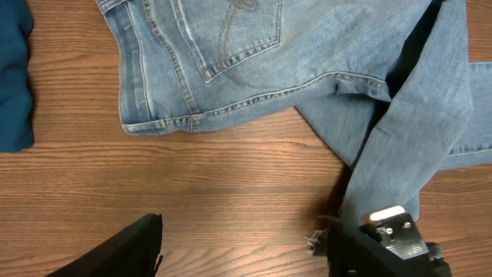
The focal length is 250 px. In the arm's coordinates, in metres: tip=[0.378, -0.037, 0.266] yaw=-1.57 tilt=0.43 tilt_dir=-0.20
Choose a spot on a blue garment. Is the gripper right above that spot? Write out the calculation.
Blue garment: pixel (16, 20)
Spot straight below the gripper: (230, 154)
Error right in the picture ≈ -0.272 m
Error up in the picture ≈ 0.172 m
Picture right, in the arm's axes = (cos(yaw), sin(yaw)) = (cos(-1.57), sin(-1.57)) = (0.001, -1.000)
Picture up, in the arm's axes = (-sin(yaw), cos(yaw)) = (1.000, 0.001)
Move = error right · picture right + error up · picture up = -0.272 · (0.001, -1.000) + 0.172 · (1.000, 0.001) = (0.172, 0.272) m
Goal = tip + move = (0.378, -0.037) + (0.172, 0.272) = (0.550, 0.235) m
Distance to move = √(0.172² + 0.272²) = 0.322 m
Lined up (within 0.02 m)? 0.322 ≥ 0.02, so no
